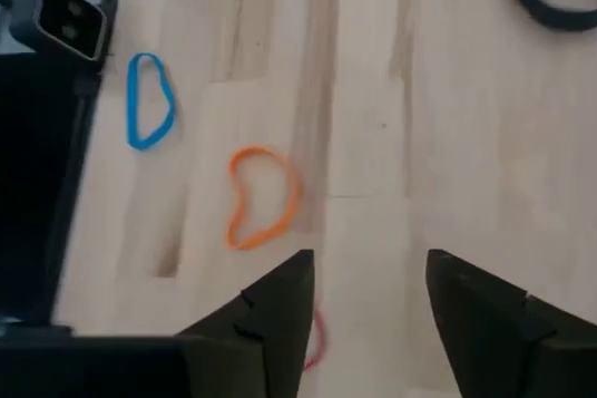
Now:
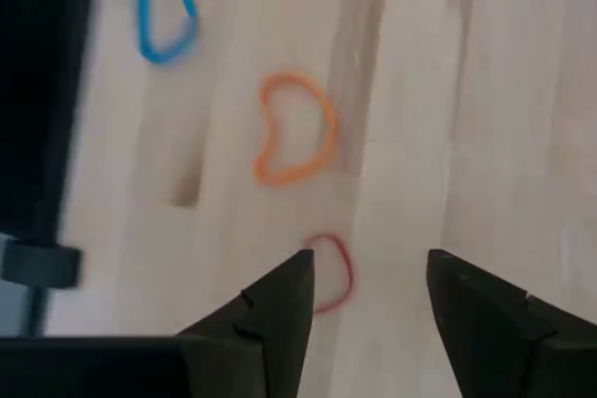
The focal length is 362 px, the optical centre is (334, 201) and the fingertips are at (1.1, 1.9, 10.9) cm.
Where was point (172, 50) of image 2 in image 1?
[155, 136]
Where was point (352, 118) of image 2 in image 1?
[314, 179]
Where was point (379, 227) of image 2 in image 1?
[347, 284]
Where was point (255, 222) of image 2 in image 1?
[229, 286]
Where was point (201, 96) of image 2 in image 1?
[179, 173]
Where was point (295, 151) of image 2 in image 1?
[264, 214]
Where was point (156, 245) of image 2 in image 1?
[139, 318]
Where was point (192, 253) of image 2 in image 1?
[171, 323]
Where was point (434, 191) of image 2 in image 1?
[396, 243]
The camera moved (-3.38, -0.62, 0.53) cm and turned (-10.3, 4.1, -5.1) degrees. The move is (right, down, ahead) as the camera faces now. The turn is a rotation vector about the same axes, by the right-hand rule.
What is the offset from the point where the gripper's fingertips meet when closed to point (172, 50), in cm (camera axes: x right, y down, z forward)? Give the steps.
Same point in image 1: (155, 136)
Lens distortion: small
With the camera's turn undone = (155, 136) rotated by (10.3, -4.1, 5.1) degrees = (120, 43)
Parallax in x = 120 - 172 = -52 px
Pixels from centre = 120 - 334 = -214 px
Depth = (focal length * move right - pixels from centre * move ahead) / parallax = (362 * (-3.38) - (-214) * 0.53) / (-52) = (-1223.56 - (-113.42)) / (-52) = -1110.14 / (-52) = 21.3 cm
Right of the camera: about -9.7 cm
Down from the camera: about -9.0 cm
From the fingertips = (right, down, depth) - fingertips = (-9.7, -9.0, 21.3) - (1.1, 1.9, 10.9) = (-10.8, -10.9, 10.4) cm
Between the fingers? no
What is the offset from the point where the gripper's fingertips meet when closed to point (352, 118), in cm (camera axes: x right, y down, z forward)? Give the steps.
Same point in image 1: (314, 179)
Lens distortion: small
With the camera's turn undone = (314, 179) rotated by (10.3, -4.1, 5.1) degrees = (292, 109)
Parallax in x = 292 - 352 = -60 px
Pixels from centre = 292 - 334 = -42 px
Depth = (focal length * move right - pixels from centre * move ahead) / parallax = (362 * (-3.38) - (-42) * 0.53) / (-60) = (-1223.56 - (-22.26)) / (-60) = -1201.3 / (-60) = 20.0 cm
Right of the camera = (x - centre x) * depth / focal length = (352 - 334) * 20.0 / 362 = 1.0 cm
Down from the camera = (y - centre y) * depth / focal length = (118 - 201) * 20.0 / 362 = -4.6 cm
From the fingertips = (right, down, depth) - fingertips = (1.0, -4.6, 20.0) - (1.1, 1.9, 10.9) = (-0.1, -6.5, 9.1) cm
Between the fingers? no
